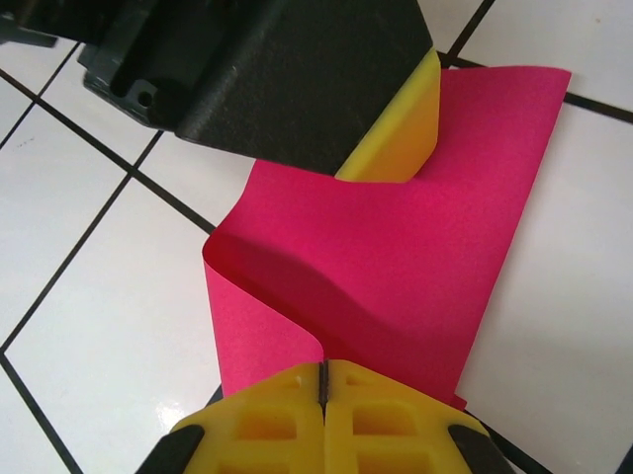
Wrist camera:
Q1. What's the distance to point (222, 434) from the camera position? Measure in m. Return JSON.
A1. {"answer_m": 0.062}

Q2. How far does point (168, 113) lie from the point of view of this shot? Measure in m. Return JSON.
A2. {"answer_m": 0.084}

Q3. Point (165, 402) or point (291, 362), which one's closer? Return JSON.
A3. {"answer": "point (291, 362)"}

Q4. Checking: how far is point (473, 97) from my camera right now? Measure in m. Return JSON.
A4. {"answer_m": 0.129}

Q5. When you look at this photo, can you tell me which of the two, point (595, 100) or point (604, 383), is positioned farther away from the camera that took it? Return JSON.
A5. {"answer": "point (595, 100)"}

